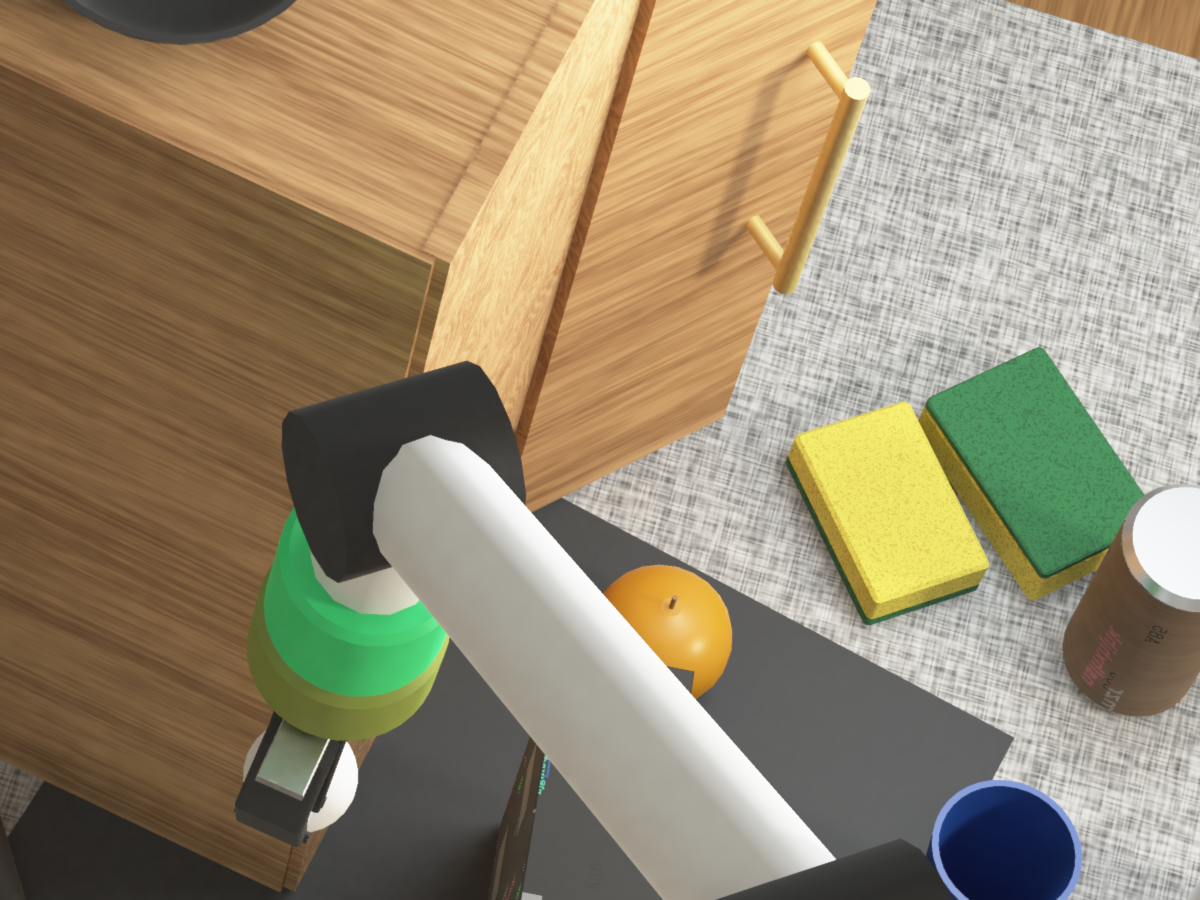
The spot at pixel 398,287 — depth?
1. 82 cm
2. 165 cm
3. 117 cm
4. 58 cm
2.

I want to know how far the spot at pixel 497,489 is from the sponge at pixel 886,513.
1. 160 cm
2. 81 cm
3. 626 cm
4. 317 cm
2.

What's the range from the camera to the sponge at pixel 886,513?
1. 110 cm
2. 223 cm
2.

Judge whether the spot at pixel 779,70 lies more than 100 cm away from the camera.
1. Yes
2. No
1.

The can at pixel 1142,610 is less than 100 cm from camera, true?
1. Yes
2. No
2.

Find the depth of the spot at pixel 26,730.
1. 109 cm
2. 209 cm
2.

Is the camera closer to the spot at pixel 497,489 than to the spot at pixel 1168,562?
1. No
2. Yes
2.

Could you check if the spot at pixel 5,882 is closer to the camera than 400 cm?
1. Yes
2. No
1.

